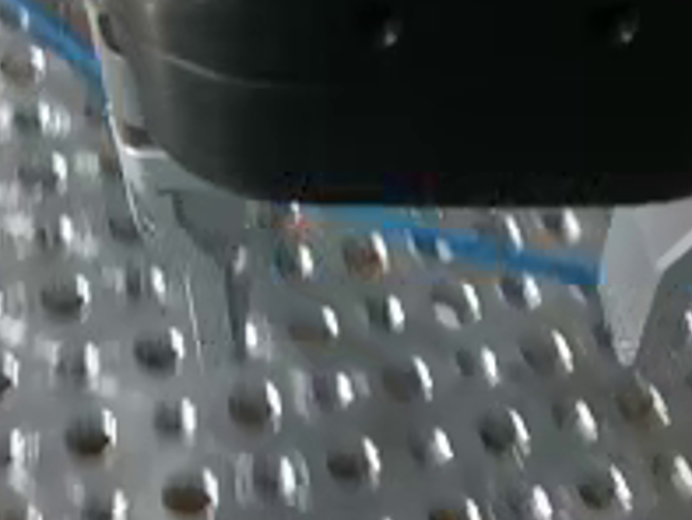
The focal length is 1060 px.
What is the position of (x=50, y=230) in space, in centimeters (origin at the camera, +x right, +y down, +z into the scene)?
(-7.5, -0.8, 27.1)

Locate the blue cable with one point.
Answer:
(475, 254)

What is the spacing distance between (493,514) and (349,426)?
39 millimetres

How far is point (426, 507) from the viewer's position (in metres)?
0.24

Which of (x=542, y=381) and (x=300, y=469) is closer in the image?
(x=300, y=469)

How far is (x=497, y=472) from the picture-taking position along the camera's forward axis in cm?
25.2

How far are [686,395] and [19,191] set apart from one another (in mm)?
179

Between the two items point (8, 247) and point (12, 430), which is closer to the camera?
point (12, 430)

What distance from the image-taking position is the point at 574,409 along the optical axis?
0.868 feet

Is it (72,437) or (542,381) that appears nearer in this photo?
(72,437)

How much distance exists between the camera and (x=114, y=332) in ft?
0.84

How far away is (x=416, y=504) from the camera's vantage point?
0.24 meters

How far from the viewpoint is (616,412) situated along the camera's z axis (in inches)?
10.46

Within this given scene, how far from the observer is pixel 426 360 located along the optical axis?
0.876 ft

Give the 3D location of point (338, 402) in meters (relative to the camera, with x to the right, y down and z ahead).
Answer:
(-0.002, 0.034, 0.256)

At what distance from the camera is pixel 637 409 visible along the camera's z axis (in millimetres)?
267
